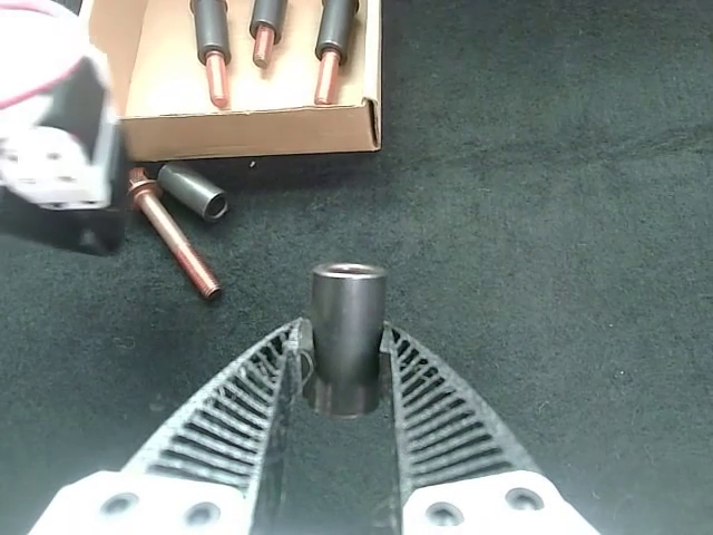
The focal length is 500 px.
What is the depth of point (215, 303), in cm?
25.0
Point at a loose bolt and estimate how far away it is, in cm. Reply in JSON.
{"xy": [173, 239], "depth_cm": 24.8}
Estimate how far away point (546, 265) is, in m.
0.231
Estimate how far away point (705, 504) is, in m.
0.188
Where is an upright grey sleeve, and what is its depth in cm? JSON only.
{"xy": [348, 318], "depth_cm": 12.2}
